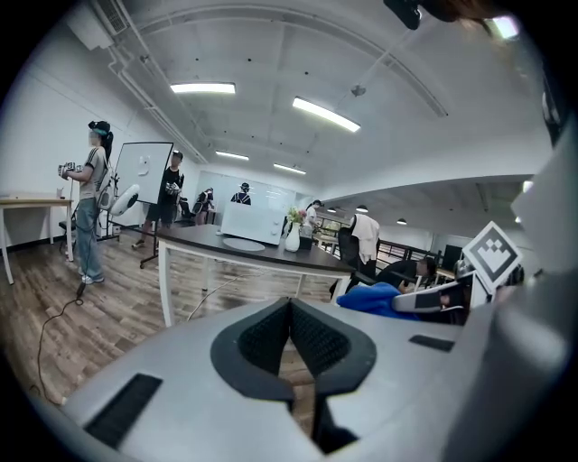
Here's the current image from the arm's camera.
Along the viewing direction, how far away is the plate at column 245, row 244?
About 0.81 m.
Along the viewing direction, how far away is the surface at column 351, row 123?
About 1.83 m.
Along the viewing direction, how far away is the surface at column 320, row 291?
About 2.08 m.
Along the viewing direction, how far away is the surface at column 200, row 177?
About 4.97 m.
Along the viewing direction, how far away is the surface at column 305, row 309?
About 0.09 m.
